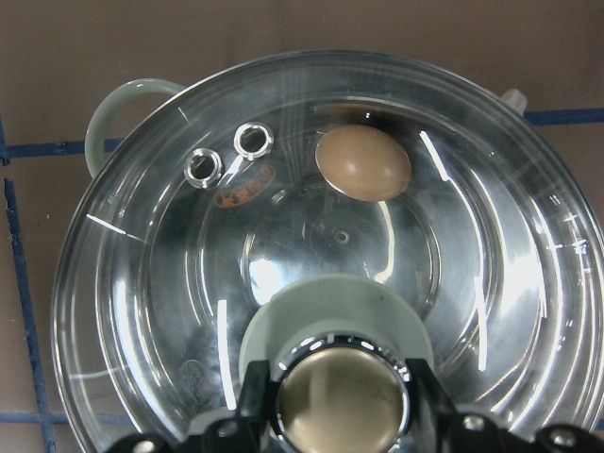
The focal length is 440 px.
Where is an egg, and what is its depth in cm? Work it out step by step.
Position in the image: (361, 160)
Edges: (319, 140), (406, 184)
Apparent span = sqrt((406 - 319)^2 + (184 - 140)^2) = 97 px
Physical span ≈ 5.8 cm
Depth = focal length * physical span / apparent span = 440 * 5.8 / 97 = 26.3 cm
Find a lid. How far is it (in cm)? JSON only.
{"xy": [164, 263], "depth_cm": 23.3}
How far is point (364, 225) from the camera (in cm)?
29.0
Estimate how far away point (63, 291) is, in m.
0.194
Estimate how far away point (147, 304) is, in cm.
22.7
